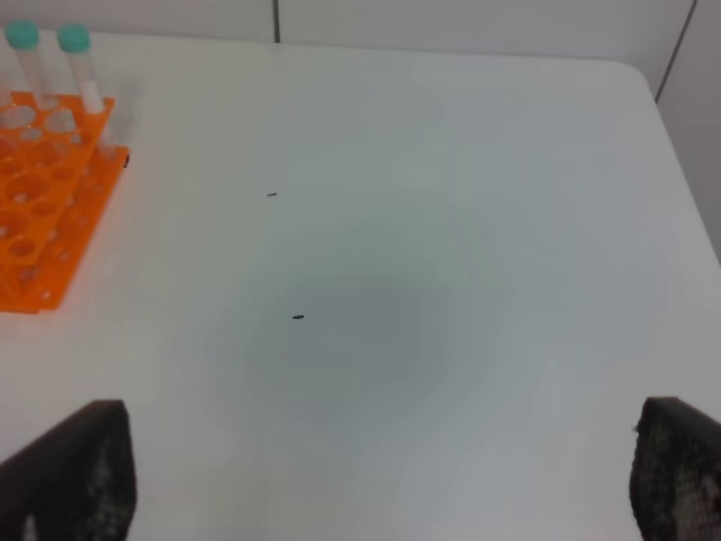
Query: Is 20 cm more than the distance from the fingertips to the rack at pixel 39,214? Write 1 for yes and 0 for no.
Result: 0
